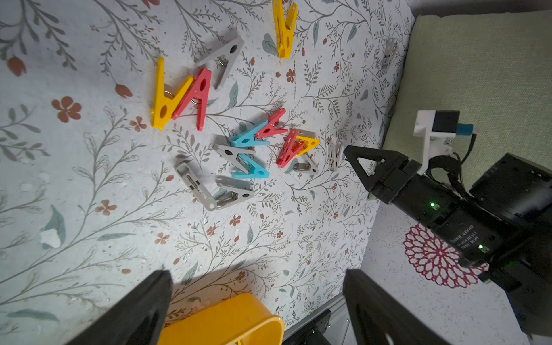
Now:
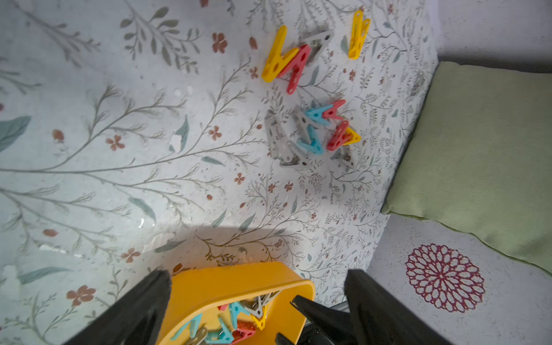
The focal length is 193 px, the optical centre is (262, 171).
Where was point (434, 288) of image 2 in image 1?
[434, 265]
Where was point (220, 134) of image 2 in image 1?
[114, 206]
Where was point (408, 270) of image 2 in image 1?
[406, 249]
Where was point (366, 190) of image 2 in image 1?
[343, 185]
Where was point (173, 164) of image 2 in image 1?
[57, 260]
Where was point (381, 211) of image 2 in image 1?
[369, 198]
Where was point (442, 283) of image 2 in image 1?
[442, 260]
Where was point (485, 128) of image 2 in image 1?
[472, 93]
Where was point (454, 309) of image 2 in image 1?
[455, 285]
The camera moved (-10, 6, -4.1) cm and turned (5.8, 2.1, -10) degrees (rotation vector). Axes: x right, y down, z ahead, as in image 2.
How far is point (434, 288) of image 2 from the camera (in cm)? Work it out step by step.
Match in image 1: (434, 265)
Lens distortion: small, but non-square pixels can throw off triangulation
Depth by eye ≈ 58.9 cm
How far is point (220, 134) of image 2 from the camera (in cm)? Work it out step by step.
Match in image 1: (114, 206)
Lens distortion: small
With the camera's turn undone = (114, 206) rotated by (-5.8, -2.1, 10) degrees = (94, 199)
Parallax in x = 94 − 220 = -126 px
Pixels from centre = 94 − 262 = -168 px
Depth = (focal length × move right − pixels from centre × move ahead) ÷ parallax = (193 × (-10) − (-168) × (-4.1)) ÷ (-126) = (-1930 − 688.8) ÷ (-126) = -2618.8 ÷ (-126) = 20.8 cm
